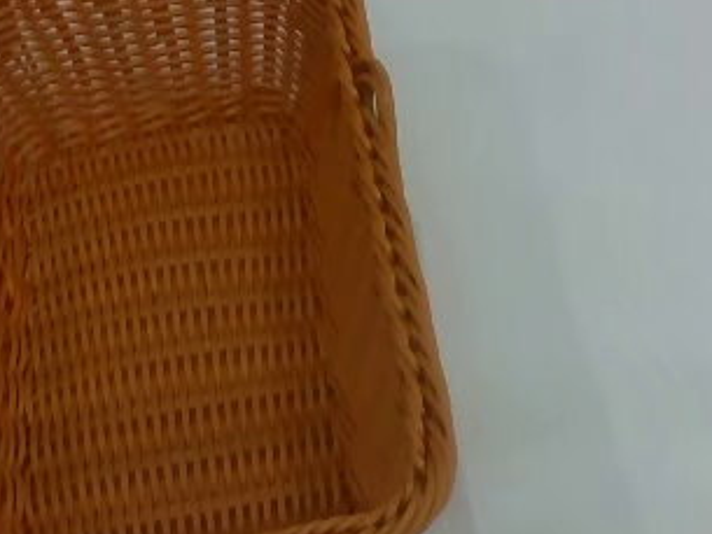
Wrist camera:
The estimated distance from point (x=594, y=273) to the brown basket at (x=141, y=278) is 186 mm.
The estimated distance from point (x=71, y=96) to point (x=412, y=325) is 240 mm.
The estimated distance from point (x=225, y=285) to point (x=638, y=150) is 187 mm.
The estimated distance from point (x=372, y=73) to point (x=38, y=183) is 171 mm.
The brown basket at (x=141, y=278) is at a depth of 590 mm.
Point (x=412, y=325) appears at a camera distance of 461 mm.
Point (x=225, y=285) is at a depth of 584 mm.
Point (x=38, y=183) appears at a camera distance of 625 mm.
